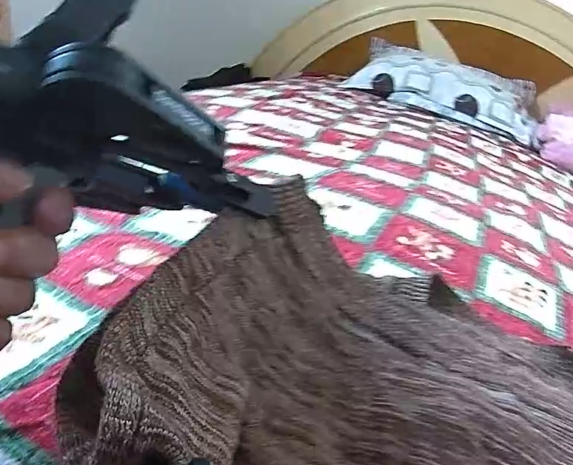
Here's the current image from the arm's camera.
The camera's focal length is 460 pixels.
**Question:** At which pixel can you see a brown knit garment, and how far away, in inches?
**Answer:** (427, 406), 8 inches

